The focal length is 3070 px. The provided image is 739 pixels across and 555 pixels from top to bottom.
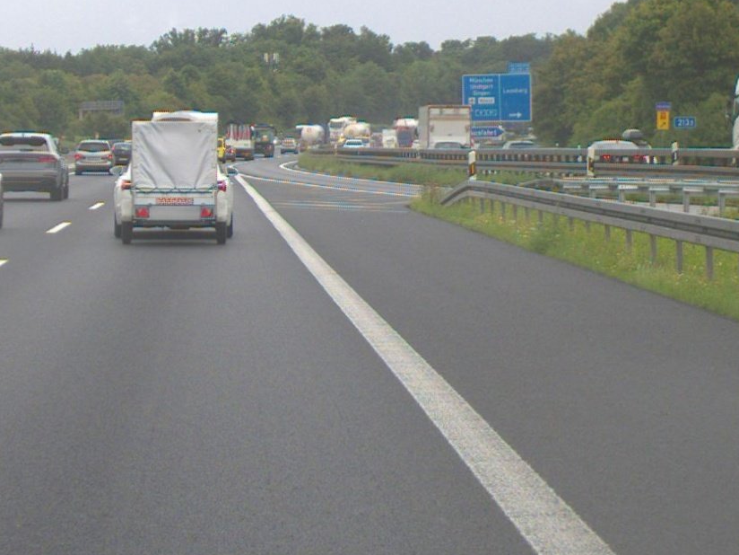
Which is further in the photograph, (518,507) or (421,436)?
(421,436)

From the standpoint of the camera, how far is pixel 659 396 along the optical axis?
60.6ft

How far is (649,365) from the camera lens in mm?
21027

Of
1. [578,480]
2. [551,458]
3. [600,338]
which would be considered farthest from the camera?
[600,338]

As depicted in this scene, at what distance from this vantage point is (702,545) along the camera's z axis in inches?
464

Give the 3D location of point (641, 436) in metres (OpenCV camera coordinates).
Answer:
(1.39, 0.80, 15.82)

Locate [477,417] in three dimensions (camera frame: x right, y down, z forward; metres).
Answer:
(0.60, 0.76, 17.10)

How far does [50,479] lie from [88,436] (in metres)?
1.78

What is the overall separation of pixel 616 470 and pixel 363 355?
7034mm

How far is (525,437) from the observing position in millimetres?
15957

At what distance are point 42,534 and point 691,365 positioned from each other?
32.2 feet

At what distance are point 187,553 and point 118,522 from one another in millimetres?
1196

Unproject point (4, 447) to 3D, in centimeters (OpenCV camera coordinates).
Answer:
(-181, 84, 1515)

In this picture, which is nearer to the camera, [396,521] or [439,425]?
[396,521]

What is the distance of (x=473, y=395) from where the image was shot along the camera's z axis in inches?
725

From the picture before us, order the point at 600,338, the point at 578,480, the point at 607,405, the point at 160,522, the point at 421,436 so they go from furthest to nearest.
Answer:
1. the point at 600,338
2. the point at 607,405
3. the point at 421,436
4. the point at 578,480
5. the point at 160,522

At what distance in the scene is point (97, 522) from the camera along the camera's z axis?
12.2 metres

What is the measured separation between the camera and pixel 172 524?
1215cm

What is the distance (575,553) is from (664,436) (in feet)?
15.1

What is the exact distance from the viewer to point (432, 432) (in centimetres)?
1628

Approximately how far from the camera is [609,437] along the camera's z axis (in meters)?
15.9

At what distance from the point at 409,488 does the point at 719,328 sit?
12.1m
